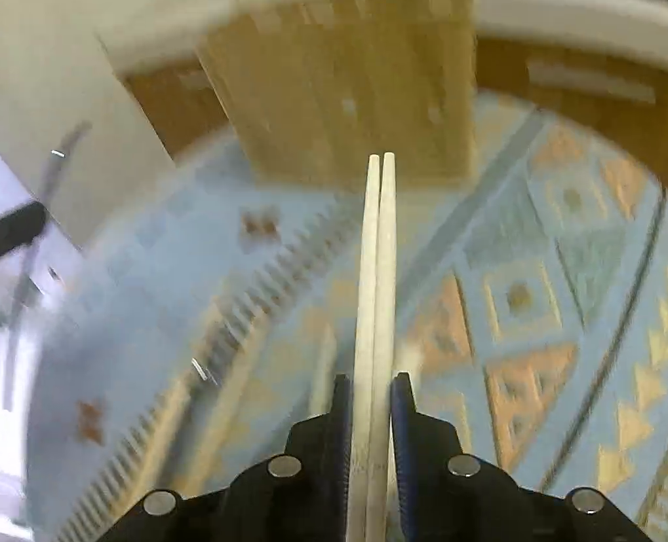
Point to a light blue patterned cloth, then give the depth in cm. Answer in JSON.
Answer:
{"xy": [572, 273], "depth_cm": 22.6}

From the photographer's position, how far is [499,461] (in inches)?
6.95

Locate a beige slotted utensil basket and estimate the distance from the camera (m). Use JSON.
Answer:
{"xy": [343, 84], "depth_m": 0.232}

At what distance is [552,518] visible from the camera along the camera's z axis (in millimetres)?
59

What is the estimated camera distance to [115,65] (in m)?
0.548

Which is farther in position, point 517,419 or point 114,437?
point 114,437

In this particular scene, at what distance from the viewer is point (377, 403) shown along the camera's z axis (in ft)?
0.402

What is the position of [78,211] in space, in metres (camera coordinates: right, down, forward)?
(-0.427, -0.103, 0.569)

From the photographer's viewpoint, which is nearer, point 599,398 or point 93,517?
point 599,398

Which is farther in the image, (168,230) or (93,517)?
(168,230)

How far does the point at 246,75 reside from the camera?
24.5 centimetres

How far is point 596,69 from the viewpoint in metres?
0.309

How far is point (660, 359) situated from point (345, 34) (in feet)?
0.873

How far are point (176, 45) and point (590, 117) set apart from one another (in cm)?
54.8

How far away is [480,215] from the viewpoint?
0.271 m

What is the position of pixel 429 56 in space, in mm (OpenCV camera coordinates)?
(51, -123, 201)

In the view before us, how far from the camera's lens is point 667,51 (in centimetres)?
24.1

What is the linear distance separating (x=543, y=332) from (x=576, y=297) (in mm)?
34

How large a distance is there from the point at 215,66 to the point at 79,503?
327 millimetres
